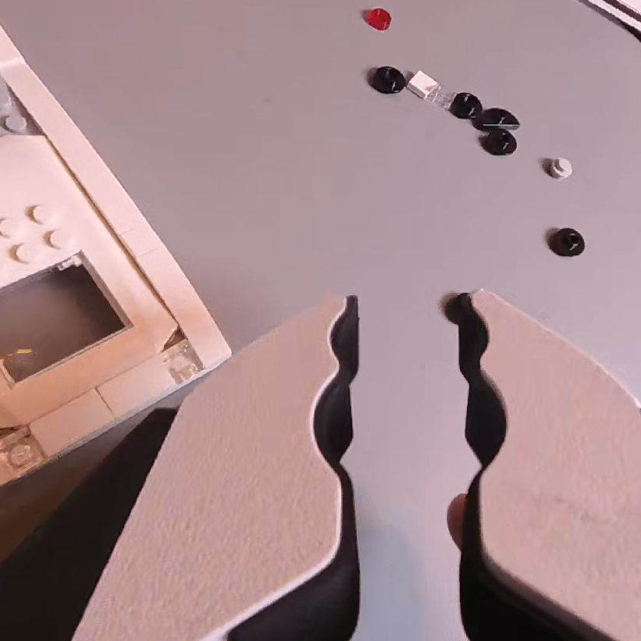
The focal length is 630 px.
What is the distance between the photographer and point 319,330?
0.372 ft

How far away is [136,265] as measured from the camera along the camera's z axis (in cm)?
17.1

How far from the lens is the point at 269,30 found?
0.735ft

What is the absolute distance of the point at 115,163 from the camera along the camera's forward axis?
0.194m

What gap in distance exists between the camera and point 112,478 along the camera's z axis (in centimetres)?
8.7

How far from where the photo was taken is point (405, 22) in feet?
0.779

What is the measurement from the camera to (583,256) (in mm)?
210
